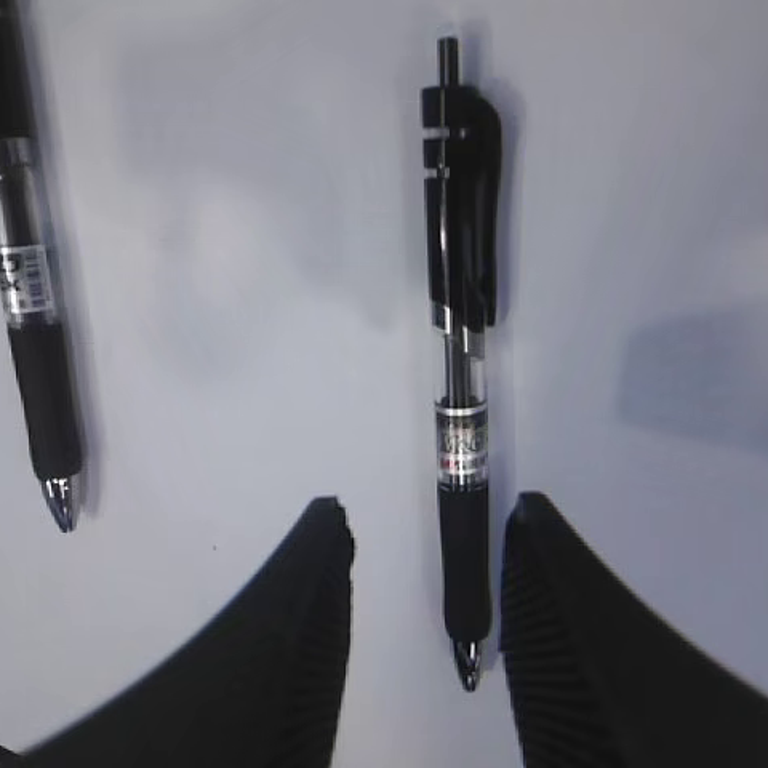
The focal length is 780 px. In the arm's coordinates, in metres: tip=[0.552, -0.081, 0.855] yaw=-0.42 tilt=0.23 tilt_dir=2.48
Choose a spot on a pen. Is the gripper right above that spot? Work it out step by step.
Pen: pixel (461, 120)
Spot straight below the gripper: (470, 384)
Gap right in the picture ≈ -0.003 m
Gap up in the picture ≈ 0.054 m
Picture right, in the arm's axes = (cos(yaw), sin(yaw)) = (cos(-0.42), sin(-0.42)) = (0.913, -0.408)
Picture up, in the arm's axes = (-sin(yaw), cos(yaw)) = (0.408, 0.913)
Move = gap right × picture right + gap up × picture up = -0.003 × (0.913, -0.408) + 0.054 × (0.408, 0.913) = (0.019, 0.051) m
Target = tip + move = (0.552, -0.081) + (0.019, 0.051) = (0.571, -0.030) m
Distance to move = √(0.019² + 0.051²) = 0.054 m
Lined up (within 0.02 m)? 0.054 ≥ 0.02, so no
